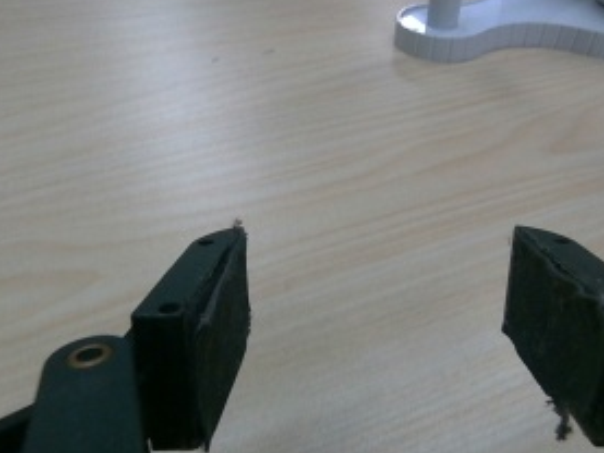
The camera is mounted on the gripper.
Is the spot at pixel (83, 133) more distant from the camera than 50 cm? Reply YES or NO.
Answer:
NO
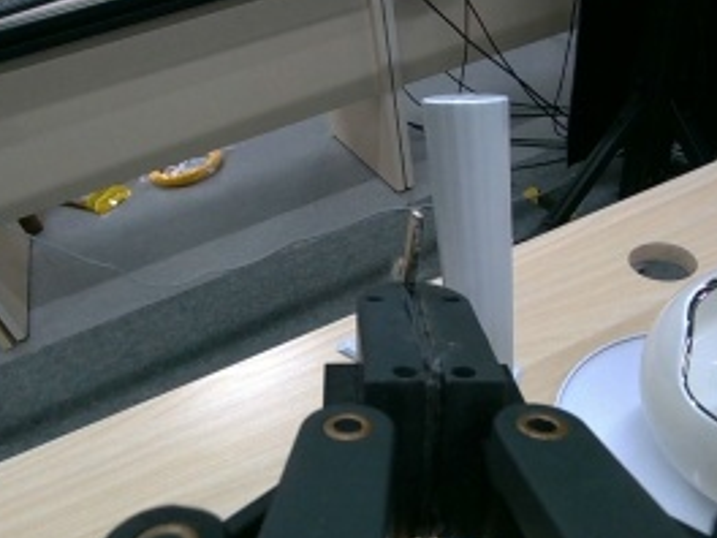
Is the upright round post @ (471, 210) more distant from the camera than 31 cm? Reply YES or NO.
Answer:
NO
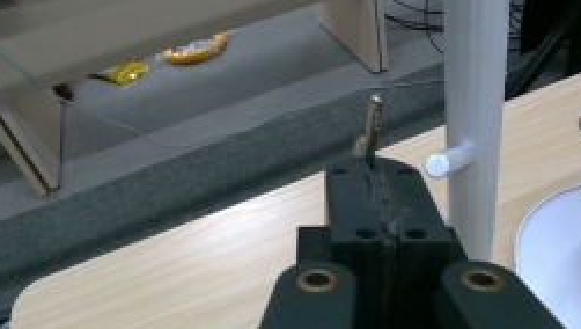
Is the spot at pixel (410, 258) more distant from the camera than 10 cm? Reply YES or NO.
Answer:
NO
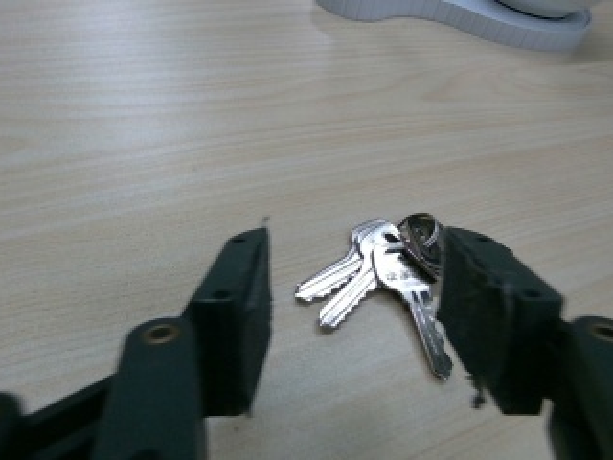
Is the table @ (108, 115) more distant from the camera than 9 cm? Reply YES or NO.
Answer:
YES
